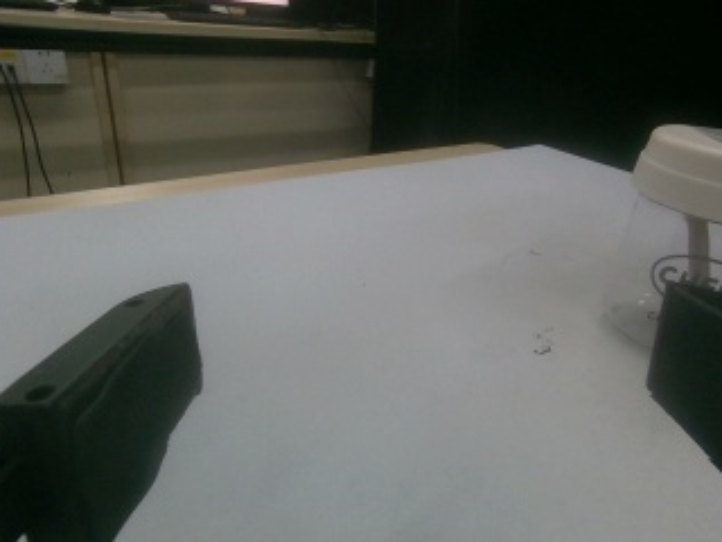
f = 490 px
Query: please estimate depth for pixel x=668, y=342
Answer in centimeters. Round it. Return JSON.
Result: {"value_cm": 8}
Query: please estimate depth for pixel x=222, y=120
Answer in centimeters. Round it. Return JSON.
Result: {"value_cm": 157}
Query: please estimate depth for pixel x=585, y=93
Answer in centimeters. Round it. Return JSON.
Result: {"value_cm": 90}
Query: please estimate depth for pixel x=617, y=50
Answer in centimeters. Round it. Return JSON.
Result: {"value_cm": 83}
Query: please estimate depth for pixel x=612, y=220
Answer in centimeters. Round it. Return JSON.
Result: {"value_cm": 46}
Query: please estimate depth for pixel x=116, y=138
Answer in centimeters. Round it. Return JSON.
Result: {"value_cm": 140}
